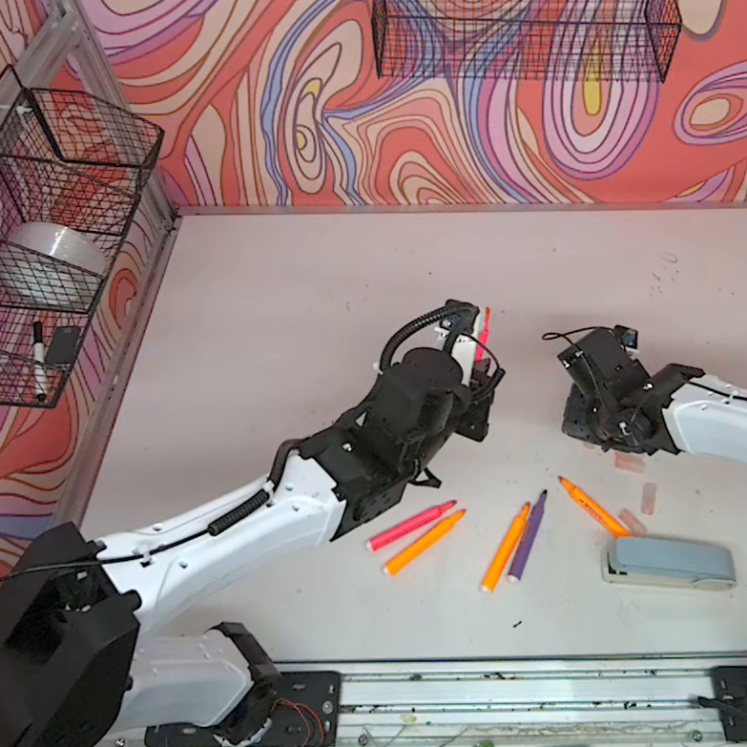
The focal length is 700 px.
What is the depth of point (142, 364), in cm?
103.7
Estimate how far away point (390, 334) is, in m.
0.59
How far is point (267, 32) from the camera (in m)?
1.03
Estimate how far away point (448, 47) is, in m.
1.05
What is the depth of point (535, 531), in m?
0.87
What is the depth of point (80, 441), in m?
0.99
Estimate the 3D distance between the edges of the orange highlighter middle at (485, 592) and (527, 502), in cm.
12.0
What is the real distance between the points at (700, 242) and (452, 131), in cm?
47.5
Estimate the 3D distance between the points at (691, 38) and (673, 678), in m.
0.86
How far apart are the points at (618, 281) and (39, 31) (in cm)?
89.5
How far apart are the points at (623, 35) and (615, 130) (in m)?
0.17
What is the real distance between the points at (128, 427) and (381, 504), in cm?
53.8
